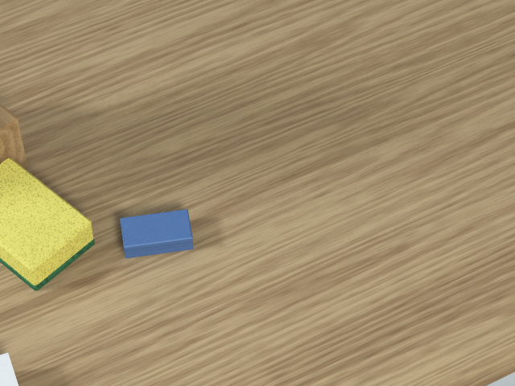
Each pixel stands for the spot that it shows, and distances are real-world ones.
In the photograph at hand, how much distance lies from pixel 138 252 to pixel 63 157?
0.116m

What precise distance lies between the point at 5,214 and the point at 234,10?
0.291 m

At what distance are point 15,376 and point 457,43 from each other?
0.471m

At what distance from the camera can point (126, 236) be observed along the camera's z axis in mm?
1146

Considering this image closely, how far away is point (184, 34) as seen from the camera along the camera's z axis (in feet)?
4.243

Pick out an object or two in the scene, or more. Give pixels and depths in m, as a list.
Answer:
- sponge (38, 227): 1.135 m

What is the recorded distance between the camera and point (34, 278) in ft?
3.681

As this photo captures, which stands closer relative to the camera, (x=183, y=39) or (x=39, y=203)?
(x=39, y=203)

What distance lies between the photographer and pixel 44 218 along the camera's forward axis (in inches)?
44.88

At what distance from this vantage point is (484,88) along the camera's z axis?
125.4 cm

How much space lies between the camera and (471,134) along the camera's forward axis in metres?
1.224

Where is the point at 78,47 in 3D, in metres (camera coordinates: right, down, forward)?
(-0.148, -0.121, 1.286)

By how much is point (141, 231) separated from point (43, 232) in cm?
7.2

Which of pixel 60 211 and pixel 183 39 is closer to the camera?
pixel 60 211

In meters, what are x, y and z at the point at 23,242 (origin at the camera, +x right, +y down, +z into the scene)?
(-0.170, 0.036, 1.127)

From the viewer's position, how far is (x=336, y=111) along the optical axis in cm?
124.0

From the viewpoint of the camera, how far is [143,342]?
110.7 cm
